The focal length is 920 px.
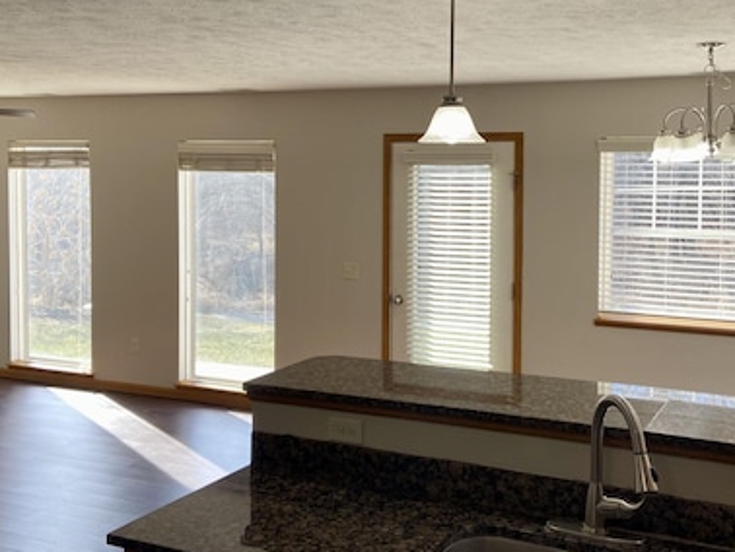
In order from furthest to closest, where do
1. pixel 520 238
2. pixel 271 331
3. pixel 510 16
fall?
pixel 271 331, pixel 520 238, pixel 510 16

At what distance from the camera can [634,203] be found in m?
5.59

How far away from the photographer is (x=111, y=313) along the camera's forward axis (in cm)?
749

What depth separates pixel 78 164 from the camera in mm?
7546

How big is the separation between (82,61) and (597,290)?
10.9ft

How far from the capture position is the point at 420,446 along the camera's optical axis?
2516 millimetres

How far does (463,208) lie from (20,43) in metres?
2.92

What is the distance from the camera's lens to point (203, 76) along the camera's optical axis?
18.8 feet

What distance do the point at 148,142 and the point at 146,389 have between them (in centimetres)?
194

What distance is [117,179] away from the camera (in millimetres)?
7354

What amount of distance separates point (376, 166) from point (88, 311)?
291 cm

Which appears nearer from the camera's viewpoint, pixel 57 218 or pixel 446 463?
pixel 446 463

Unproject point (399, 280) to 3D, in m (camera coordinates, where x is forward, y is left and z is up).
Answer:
(6.37, -0.23, -0.03)

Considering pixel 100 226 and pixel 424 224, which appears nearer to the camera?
pixel 424 224

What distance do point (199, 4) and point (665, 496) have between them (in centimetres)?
234

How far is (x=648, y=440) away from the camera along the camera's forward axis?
2.20 meters

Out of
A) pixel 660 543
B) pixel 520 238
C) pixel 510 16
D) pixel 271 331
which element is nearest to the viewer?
pixel 660 543

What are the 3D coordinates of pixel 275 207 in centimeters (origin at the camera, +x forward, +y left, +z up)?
(679, 67, 51)

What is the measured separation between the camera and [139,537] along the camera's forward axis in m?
2.23

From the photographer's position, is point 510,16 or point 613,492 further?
point 510,16

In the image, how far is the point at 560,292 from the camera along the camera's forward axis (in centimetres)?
582

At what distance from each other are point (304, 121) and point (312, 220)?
2.35 feet

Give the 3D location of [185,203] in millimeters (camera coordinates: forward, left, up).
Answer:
(7181, 1400, 568)
